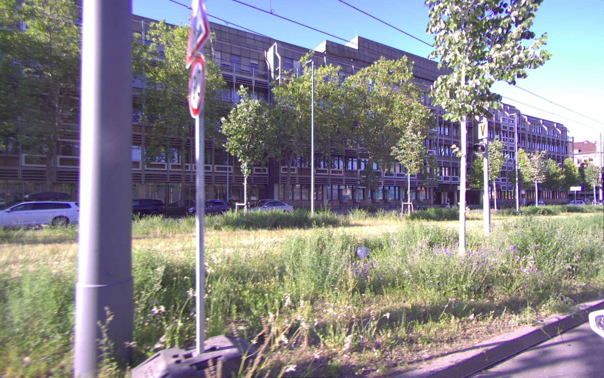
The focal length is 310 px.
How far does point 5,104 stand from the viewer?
774 inches

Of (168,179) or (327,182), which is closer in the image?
(168,179)

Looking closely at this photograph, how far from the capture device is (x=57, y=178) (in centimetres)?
3078

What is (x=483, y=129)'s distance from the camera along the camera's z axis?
8559 mm

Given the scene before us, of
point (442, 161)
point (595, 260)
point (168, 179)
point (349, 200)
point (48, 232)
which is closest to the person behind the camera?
point (595, 260)

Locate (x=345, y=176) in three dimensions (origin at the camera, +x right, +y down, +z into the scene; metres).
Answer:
(6.06, -2.09, 45.22)

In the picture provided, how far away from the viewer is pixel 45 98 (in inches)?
1020

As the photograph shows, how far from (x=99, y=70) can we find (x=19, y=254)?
5990 mm

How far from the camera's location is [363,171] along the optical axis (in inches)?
1517

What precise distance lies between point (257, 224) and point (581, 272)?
1032 cm

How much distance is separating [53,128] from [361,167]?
3526 centimetres

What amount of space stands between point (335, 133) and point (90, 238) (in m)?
26.3

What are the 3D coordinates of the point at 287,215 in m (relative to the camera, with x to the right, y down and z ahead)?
(-0.73, 1.02, 13.57)

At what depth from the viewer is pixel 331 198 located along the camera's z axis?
44.0m

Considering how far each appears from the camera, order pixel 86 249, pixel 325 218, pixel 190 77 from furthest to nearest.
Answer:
1. pixel 325 218
2. pixel 86 249
3. pixel 190 77

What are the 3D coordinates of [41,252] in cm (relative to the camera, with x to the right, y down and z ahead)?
(-557, 125, 657)

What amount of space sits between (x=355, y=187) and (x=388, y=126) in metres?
15.2

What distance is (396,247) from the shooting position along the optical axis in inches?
237

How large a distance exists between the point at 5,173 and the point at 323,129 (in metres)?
30.0

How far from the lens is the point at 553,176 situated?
59.6 m

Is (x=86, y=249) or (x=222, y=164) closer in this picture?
(x=86, y=249)

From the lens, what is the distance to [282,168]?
40.3 m

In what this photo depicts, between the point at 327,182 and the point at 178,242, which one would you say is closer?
the point at 178,242
